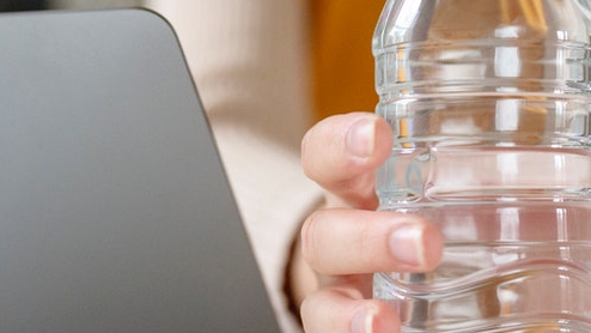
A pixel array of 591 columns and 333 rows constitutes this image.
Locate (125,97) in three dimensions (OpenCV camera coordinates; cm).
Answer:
(-6, -2, 43)

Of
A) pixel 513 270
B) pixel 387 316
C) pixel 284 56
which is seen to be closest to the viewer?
pixel 387 316

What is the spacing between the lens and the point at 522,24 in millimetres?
510

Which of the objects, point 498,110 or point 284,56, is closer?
point 498,110

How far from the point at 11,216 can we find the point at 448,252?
164 mm

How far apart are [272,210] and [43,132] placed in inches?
7.3

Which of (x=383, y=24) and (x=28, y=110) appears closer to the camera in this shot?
(x=28, y=110)

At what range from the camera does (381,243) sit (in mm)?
418

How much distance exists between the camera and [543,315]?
0.49m

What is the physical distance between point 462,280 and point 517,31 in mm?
103

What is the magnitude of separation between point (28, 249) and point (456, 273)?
0.53 ft

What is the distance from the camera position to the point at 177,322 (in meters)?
0.47

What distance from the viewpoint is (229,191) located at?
0.43 meters

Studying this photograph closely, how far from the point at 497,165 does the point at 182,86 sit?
15 centimetres

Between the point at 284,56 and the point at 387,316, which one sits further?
the point at 284,56

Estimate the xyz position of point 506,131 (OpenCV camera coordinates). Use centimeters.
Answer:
(9, -1, 53)

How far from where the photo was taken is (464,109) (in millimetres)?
526

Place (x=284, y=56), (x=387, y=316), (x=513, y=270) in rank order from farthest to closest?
(x=284, y=56) > (x=513, y=270) > (x=387, y=316)

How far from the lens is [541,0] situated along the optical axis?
0.51 meters

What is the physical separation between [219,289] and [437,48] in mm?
134

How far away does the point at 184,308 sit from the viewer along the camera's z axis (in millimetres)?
466

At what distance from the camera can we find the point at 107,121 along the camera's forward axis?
43cm

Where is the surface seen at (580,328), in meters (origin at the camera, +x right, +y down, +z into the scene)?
(0.11, 0.06, 0.49)
